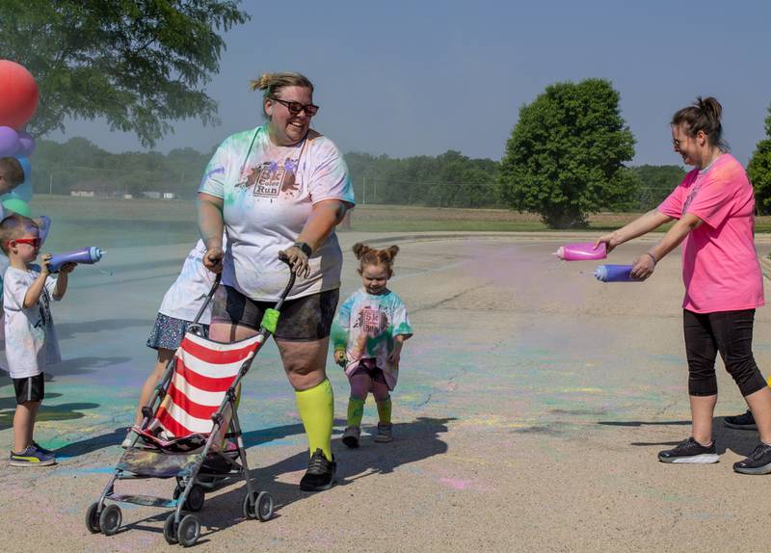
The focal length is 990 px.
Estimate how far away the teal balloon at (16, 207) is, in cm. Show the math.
Endpoints: (1, 204), (30, 208)
Real span: about 19.1 cm
Span in pixels = sqrt((30 - 1)^2 + (208 - 204)^2) = 29 px
Depth = focal length * real span / span in pixels = 990 * 19.1 / 29 = 652.0 cm
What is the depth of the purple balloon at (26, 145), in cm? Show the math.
Endpoints: (25, 131), (25, 156)
Real span: about 17.3 cm
Span in pixels = 156 - 131 = 25 px
Depth = focal length * real span / span in pixels = 990 * 17.3 / 25 = 685.1 cm
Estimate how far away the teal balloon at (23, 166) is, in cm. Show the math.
Endpoints: (20, 155), (28, 181)
Real span: about 18.1 cm
Span in pixels = sqrt((28 - 20)^2 + (181 - 155)^2) = 27 px
Depth = focal length * real span / span in pixels = 990 * 18.1 / 27 = 663.7 cm
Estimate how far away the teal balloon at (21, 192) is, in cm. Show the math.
Endpoints: (6, 197), (31, 196)
Real span: about 17.4 cm
Span in pixels = sqrt((31 - 6)^2 + (197 - 196)^2) = 25 px
Depth = focal length * real span / span in pixels = 990 * 17.4 / 25 = 689.0 cm
